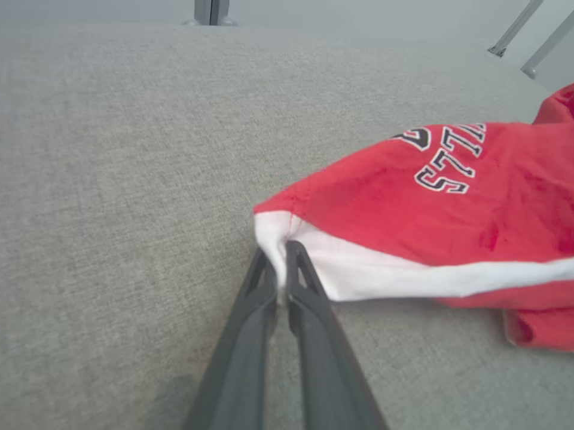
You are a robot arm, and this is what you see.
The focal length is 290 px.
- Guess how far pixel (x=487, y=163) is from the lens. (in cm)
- around 14.6 cm
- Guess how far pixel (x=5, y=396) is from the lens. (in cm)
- around 7.6 cm
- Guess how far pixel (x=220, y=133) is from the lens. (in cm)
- around 16.2 cm
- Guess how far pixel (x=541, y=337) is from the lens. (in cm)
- around 12.4 cm
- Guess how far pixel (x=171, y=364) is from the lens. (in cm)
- around 9.3 cm
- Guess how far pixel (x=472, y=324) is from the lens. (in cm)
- around 13.8 cm
